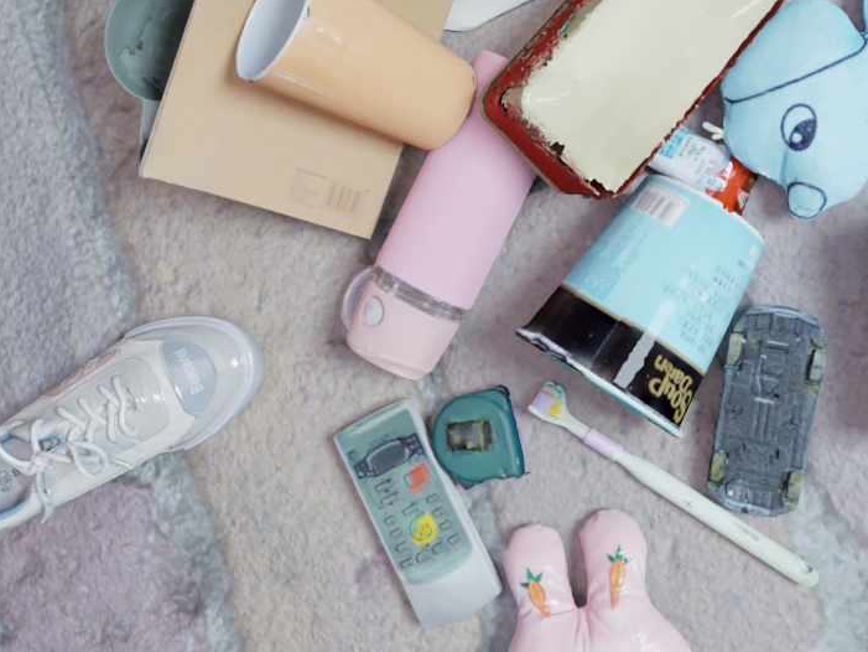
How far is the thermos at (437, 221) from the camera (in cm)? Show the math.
Edge pixels: (504, 135), (367, 362)
Physical span across the view ~ 16.2 cm
Span in pixels = sqrt((504 - 367)**2 + (362 - 135)**2) = 265 px
Focal length ~ 1140 px
Depth = focal length * physical span / span in pixels = 1140 * 16.2 / 265 = 69.7 cm
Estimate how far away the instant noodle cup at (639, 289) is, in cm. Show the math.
Edge pixels: (715, 200), (596, 387)
Physical span across the view ~ 12.5 cm
Span in pixels = sqrt((715 - 596)**2 + (387 - 200)**2) = 222 px
Depth = focal length * physical span / span in pixels = 1140 * 12.5 / 222 = 64.2 cm
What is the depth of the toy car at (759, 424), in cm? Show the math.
Edge pixels: (782, 306), (752, 515)
Physical span across the view ~ 12.0 cm
Span in pixels = sqrt((782 - 752)**2 + (515 - 306)**2) = 211 px
Depth = focal length * physical span / span in pixels = 1140 * 12.0 / 211 = 64.8 cm
